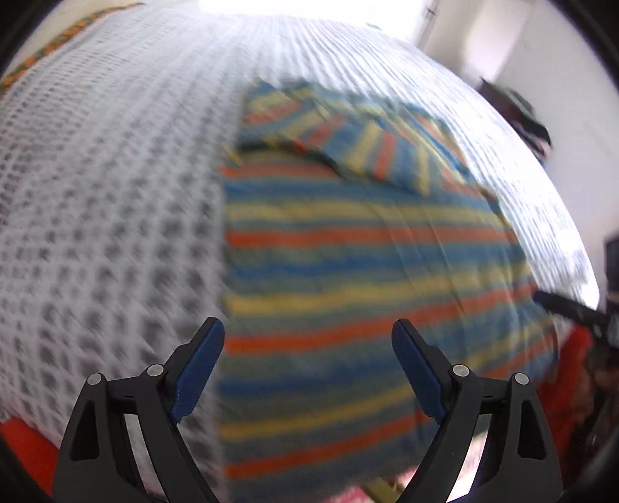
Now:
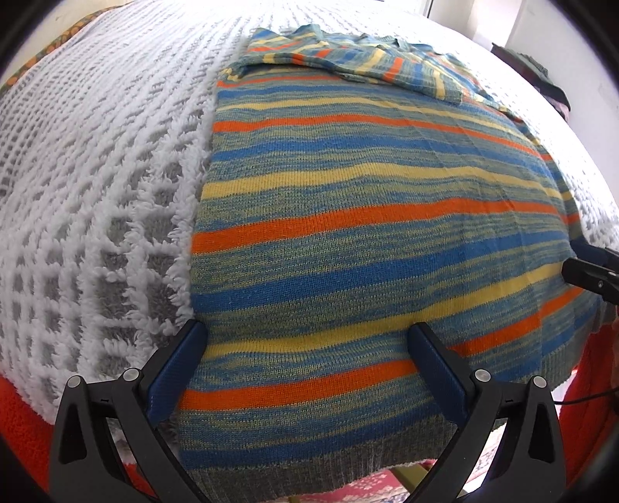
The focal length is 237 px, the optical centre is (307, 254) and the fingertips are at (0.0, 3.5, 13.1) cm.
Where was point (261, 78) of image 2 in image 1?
[263, 166]
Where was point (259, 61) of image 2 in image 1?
[261, 142]
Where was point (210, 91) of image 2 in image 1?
[214, 174]
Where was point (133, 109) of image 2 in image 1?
[135, 174]
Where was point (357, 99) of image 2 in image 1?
[348, 206]
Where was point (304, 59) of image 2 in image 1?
[303, 148]
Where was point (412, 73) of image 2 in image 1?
[401, 161]
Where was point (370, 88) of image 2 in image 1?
[360, 189]
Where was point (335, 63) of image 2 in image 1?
[331, 153]
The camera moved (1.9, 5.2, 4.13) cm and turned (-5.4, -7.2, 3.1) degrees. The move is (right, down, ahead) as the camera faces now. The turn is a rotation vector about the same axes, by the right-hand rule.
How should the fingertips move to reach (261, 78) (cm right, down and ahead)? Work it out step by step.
Match in image 1: (263, 166)
Lens distortion: too large to triangulate
Depth by eye ≈ 15.8 cm
Right of the camera ≈ -3.9 cm
Down from the camera ≈ -15.0 cm
Offset = (right, down, depth) - fingertips = (-3.9, -15.0, 15.8) - (0.0, 3.5, 13.1) = (-3.9, -18.5, 2.7) cm
Would closing now pinch that exact spot? no
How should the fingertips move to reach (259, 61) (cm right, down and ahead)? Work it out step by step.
Match in image 1: (261, 142)
Lens distortion: too large to triangulate
Depth by eye ≈ 17.2 cm
Right of the camera ≈ -4.7 cm
Down from the camera ≈ -19.0 cm
Offset = (right, down, depth) - fingertips = (-4.7, -19.0, 17.2) - (0.0, 3.5, 13.1) = (-4.7, -22.5, 4.1) cm
Would closing now pinch that exact spot? no
